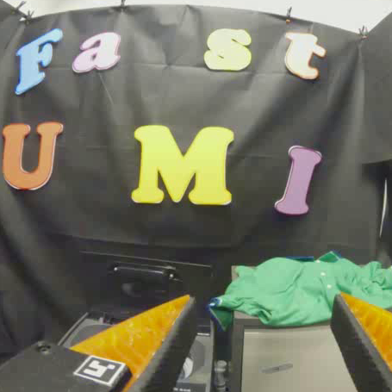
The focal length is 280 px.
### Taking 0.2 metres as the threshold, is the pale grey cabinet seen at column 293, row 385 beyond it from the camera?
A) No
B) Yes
B) Yes

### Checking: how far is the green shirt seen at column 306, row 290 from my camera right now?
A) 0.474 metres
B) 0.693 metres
A) 0.474 metres

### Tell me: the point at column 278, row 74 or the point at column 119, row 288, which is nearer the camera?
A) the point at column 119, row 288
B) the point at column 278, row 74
A) the point at column 119, row 288

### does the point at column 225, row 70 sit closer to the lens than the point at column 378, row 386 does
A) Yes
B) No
B) No

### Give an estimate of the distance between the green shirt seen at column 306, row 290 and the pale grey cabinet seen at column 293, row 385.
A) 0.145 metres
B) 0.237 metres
B) 0.237 metres

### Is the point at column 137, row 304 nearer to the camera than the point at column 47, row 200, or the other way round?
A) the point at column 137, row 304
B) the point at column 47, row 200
A) the point at column 137, row 304

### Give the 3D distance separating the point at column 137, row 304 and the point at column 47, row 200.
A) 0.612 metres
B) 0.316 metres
A) 0.612 metres

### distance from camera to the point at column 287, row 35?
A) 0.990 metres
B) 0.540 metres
A) 0.990 metres

